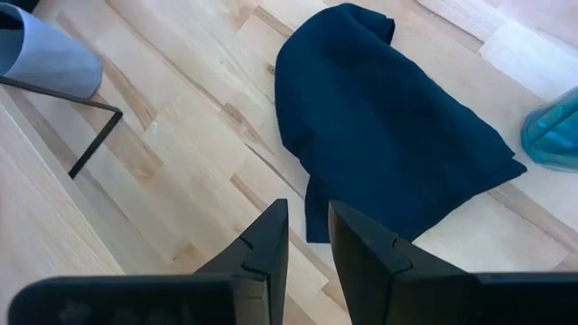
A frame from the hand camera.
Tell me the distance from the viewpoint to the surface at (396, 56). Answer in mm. I'd say 276 mm.
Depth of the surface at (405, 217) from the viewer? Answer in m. 0.276 m or so.
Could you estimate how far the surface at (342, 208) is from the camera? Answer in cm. It's 9.7 cm away.
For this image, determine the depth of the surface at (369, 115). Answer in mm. 290 mm.
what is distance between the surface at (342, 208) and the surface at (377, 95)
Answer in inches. Roughly 8.5 in.
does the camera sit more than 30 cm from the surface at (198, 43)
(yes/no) Yes
